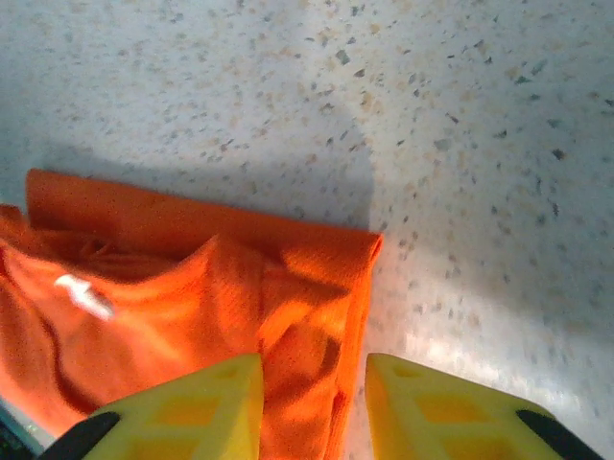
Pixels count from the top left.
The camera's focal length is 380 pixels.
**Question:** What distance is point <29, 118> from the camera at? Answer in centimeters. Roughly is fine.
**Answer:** The camera is 22 cm from point <29, 118>.

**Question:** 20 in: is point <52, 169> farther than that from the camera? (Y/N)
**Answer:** N

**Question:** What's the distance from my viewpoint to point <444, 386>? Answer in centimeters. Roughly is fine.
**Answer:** Its depth is about 7 cm.

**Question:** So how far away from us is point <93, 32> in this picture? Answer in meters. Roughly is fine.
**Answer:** Somewhere near 0.17 m.

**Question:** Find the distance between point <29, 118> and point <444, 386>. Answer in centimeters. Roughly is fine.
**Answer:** Close to 27 cm.

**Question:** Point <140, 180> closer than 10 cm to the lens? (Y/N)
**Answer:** N

